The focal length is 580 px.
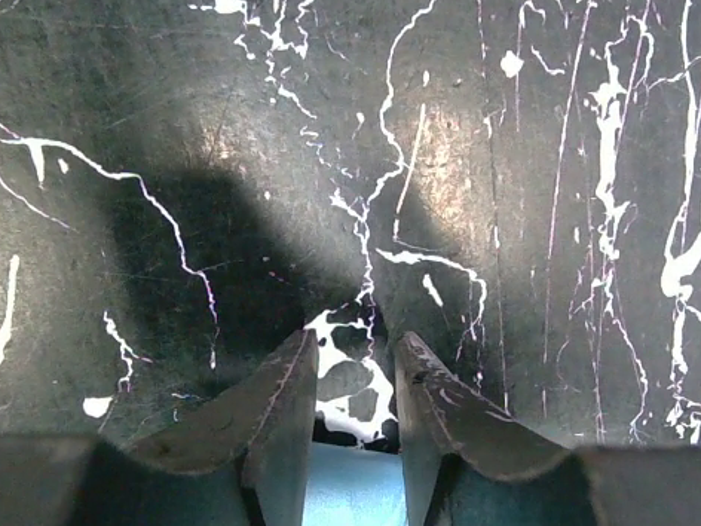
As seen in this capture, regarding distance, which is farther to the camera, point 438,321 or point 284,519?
point 438,321

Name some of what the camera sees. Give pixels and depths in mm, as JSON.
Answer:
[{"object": "card holder", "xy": [352, 517], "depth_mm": 156}]

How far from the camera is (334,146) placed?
0.143 metres

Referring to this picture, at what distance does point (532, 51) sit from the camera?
157mm

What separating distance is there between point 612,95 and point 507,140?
39mm

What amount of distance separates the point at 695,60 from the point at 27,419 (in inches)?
8.38

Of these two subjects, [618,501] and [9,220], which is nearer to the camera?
[618,501]

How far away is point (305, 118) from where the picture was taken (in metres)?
0.138

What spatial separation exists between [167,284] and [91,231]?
2.0 centimetres

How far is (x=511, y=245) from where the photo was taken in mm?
170

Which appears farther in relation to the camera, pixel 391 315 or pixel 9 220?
pixel 391 315

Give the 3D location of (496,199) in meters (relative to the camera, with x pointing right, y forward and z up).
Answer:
(0.042, 0.164, 0.018)

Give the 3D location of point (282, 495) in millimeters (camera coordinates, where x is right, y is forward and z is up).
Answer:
(-10, 89, -36)

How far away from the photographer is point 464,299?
0.168 m

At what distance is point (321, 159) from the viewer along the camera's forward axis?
0.142 meters

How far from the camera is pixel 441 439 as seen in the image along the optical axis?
3.11 inches

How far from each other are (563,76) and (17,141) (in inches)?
5.45

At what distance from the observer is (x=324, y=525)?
0.507 ft
